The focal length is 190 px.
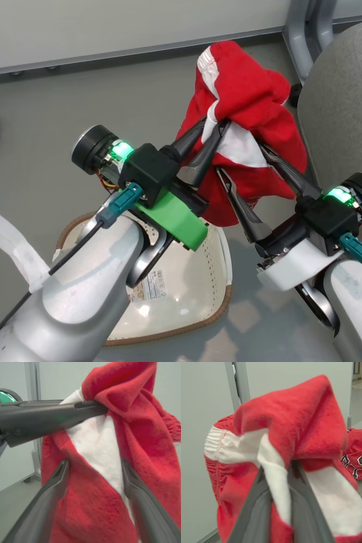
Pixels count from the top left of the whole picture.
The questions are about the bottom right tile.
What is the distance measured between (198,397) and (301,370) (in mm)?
513

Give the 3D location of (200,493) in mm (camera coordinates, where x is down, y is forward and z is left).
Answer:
(138, 631, 237)

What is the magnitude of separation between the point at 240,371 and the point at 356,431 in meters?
0.438

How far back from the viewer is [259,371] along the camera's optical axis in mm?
686

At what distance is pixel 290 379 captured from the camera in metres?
0.813

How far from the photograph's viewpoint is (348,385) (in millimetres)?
1213

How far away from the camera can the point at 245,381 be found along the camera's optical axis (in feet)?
2.161

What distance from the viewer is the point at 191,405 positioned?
544 mm

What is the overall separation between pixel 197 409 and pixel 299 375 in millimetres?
507

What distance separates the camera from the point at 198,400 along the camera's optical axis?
0.556m

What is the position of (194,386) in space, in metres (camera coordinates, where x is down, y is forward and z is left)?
(-0.193, 0.537, 0.226)

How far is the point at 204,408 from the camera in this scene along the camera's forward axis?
0.577 m

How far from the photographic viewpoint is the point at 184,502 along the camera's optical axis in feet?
1.962

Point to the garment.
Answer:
[298,414]

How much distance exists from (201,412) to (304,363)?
1.792 ft
